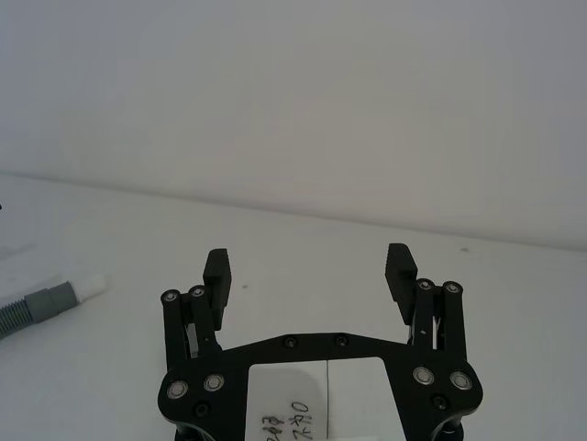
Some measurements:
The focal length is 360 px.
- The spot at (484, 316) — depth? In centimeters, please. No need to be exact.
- 35 centimeters.
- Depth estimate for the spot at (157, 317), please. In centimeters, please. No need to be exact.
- The depth is 33 centimeters.
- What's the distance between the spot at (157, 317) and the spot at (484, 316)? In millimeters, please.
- It's about 312 millimeters.
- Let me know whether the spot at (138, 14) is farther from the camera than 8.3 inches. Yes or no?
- Yes.
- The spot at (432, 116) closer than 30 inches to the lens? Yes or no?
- Yes.
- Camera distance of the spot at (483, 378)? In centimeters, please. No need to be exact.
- Approximately 29 centimeters.
